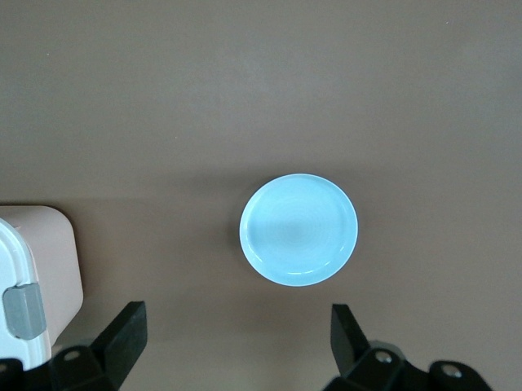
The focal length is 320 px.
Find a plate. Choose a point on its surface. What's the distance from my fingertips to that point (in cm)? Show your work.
Where the fingertips would meet: at (242, 311), depth ≈ 16.4 cm
Plate: at (298, 226), depth ≈ 50.4 cm
Forward = object depth - fingertip depth = 50.4 - 16.4 = 34.0 cm
Right of the fingertips ≈ 6.7 cm
Down from the fingertips ≈ -1.3 cm
Distance = √(forward² + right² + down²) = √(34.0² + 6.7² + (-1.3)²) = 34.7 cm
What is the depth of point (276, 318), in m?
0.55
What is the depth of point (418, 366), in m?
0.57
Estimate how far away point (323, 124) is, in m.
0.48
